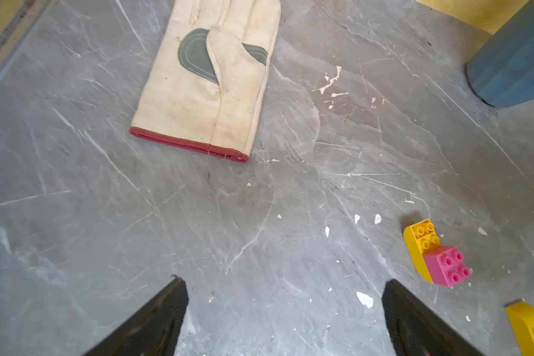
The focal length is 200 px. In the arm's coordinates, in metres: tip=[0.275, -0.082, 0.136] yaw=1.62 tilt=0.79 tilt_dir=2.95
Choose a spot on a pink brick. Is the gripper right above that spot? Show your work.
Pink brick: pixel (444, 259)
Spot straight below the gripper: (254, 262)
Gap right in the picture: about 0.199 m
Gap up in the picture: about 0.002 m
Picture right, in the arm's axes = (cos(yaw), sin(yaw)) = (cos(1.62), sin(1.62)) = (-0.049, 0.999)
Picture up, in the arm's axes = (-sin(yaw), cos(yaw)) = (-0.999, -0.049)
Move = gap right * picture right + gap up * picture up = 0.199 * (-0.049, 0.999) + 0.002 * (-0.999, -0.049) = (-0.012, 0.199) m
Target = tip + move = (0.275, -0.082) + (-0.012, 0.199) = (0.263, 0.117) m
Length of the move = sqrt((-0.012)^2 + 0.199^2) = 0.199 m
Lined up (within 0.02 m)? 0.199 >= 0.02, so no
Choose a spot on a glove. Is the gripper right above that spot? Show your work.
Glove: pixel (200, 101)
Spot straight below the gripper: (254, 262)
Gap right in the picture: about -0.069 m
Gap up in the picture: about 0.169 m
Picture right, in the arm's axes = (cos(yaw), sin(yaw)) = (cos(1.62), sin(1.62)) = (-0.049, 0.999)
Picture up, in the arm's axes = (-sin(yaw), cos(yaw)) = (-0.999, -0.049)
Move = gap right * picture right + gap up * picture up = -0.069 * (-0.049, 0.999) + 0.169 * (-0.999, -0.049) = (-0.165, -0.077) m
Target = tip + move = (0.275, -0.082) + (-0.165, -0.077) = (0.110, -0.159) m
Length of the move = sqrt((-0.165)^2 + (-0.077)^2) = 0.182 m
Lined up (within 0.02 m)? 0.182 >= 0.02, so no
